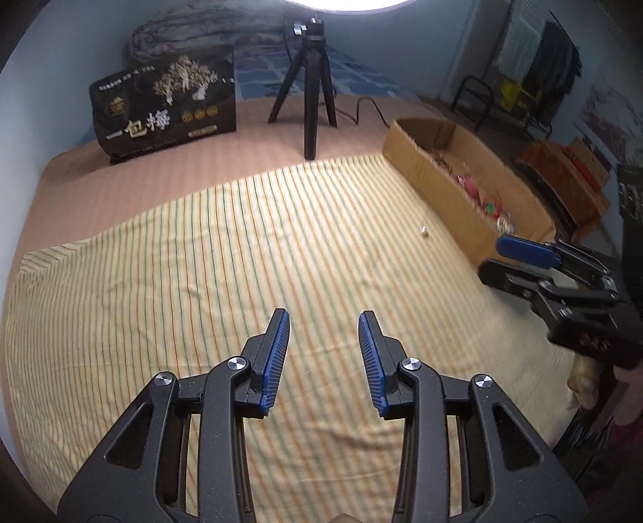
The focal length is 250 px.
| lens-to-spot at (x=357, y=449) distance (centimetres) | 14.6 |
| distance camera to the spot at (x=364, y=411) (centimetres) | 16.4 |
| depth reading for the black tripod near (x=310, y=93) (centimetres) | 28.3 |
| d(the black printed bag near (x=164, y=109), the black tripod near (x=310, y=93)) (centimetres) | 22.1 |
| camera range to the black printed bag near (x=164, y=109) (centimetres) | 26.7 |
